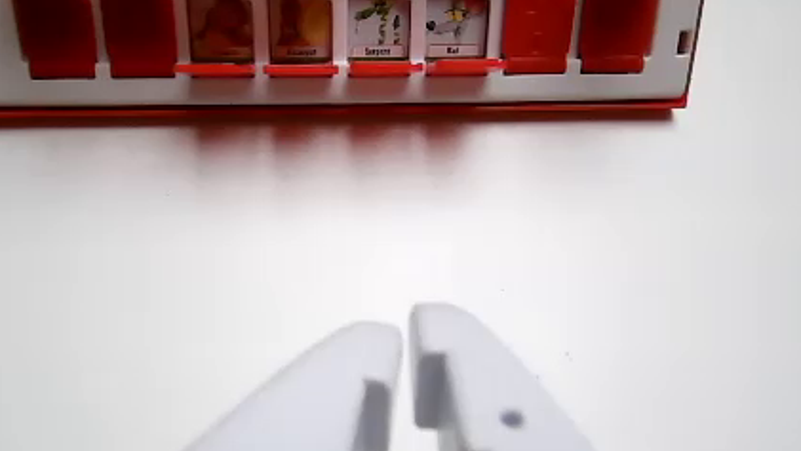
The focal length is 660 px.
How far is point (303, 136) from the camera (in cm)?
27.4
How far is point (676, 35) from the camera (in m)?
0.266
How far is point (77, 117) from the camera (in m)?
0.274
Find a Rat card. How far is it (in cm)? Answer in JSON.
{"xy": [455, 23], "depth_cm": 26.7}
